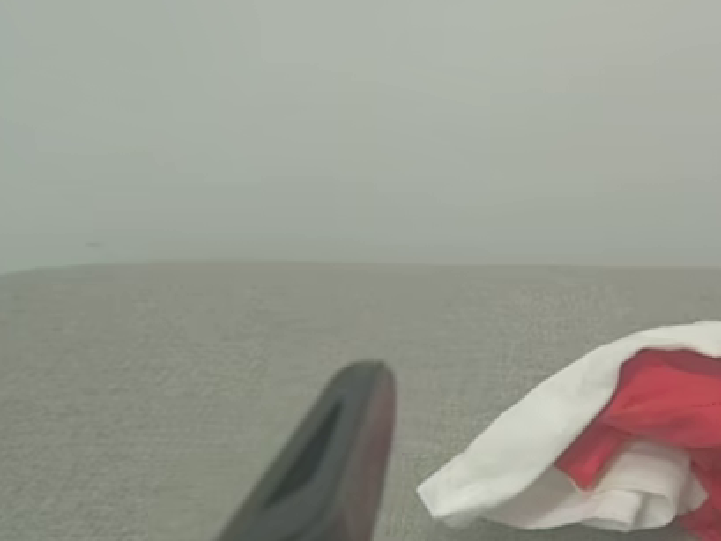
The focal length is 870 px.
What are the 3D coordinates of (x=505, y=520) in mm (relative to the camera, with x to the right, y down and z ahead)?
(45, 81, 272)

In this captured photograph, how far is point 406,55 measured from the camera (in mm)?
624

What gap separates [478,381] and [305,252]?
349 millimetres

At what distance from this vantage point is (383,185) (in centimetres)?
66.9

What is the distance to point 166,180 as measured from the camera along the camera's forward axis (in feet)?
2.316

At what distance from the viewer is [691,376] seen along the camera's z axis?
0.244m

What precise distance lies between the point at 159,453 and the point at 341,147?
0.353 m

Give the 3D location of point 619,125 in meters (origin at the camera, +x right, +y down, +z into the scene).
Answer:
(0.183, -0.106, 0.608)

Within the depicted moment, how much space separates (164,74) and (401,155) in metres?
0.171

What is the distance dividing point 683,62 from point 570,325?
0.267 m

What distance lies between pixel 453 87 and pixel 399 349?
0.912 feet

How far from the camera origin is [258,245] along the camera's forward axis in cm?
71.3

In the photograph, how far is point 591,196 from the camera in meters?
0.635

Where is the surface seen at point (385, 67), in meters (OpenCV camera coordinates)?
(0.019, -0.142, 0.631)

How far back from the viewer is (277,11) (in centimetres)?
63.1

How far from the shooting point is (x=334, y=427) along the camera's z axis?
0.307 feet

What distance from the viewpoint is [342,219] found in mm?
688

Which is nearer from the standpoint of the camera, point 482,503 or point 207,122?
point 482,503

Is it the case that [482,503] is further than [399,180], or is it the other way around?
[399,180]

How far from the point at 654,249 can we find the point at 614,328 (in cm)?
25.8
